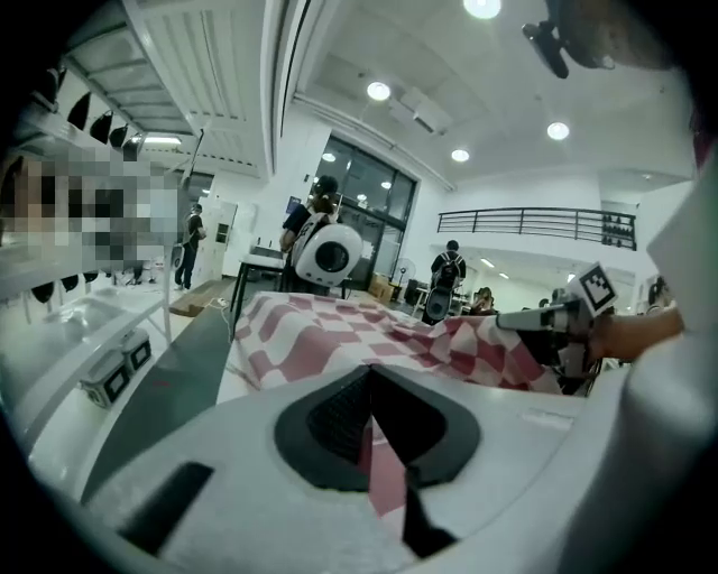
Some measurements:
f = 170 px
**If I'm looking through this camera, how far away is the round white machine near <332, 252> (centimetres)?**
Somewhere near 87.0 centimetres.

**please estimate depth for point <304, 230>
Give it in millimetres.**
1040 millimetres.

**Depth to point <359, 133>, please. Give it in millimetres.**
Depth: 4135 millimetres.

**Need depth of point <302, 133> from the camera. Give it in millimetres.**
That's 3520 millimetres.

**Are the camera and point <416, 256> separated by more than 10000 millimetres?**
No

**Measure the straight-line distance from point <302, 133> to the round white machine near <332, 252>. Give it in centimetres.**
I get 494.7 centimetres.

